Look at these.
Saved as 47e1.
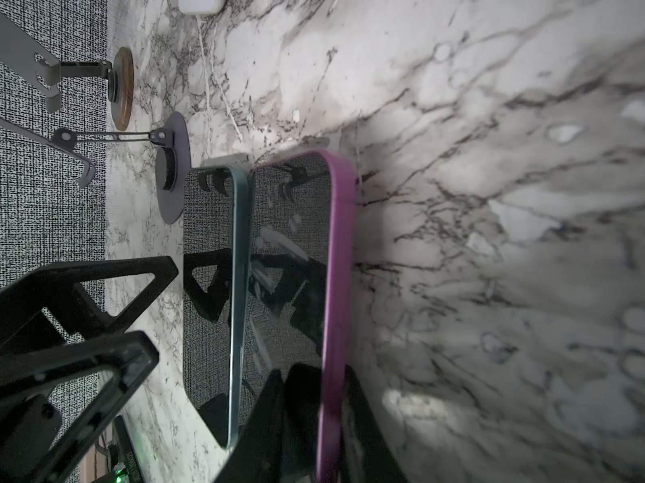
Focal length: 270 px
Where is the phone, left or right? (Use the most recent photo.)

left

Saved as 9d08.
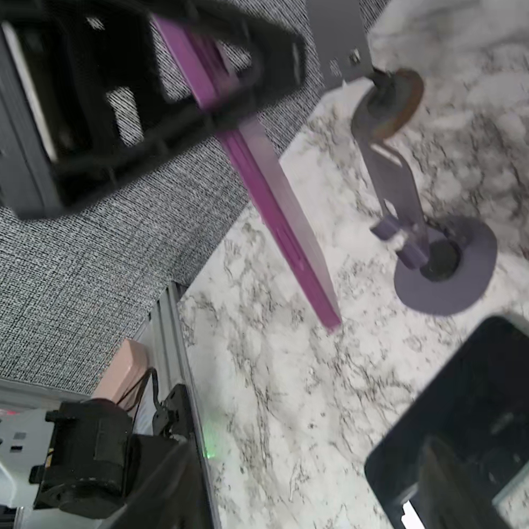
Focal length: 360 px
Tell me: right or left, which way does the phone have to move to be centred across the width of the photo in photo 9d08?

left

